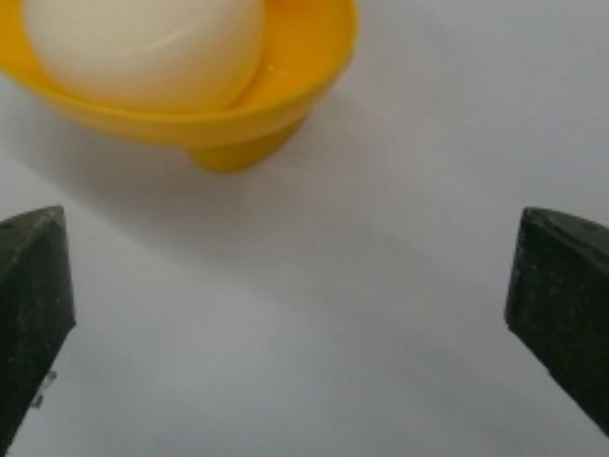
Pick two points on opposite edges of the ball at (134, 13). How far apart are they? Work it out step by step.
Actual size ≈ 6.5 cm
Edges: (23, 13), (263, 13)
Apparent size = 263 - 23 = 240 px
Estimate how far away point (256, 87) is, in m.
0.156
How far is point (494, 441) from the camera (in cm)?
13.4
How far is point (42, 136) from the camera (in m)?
0.204
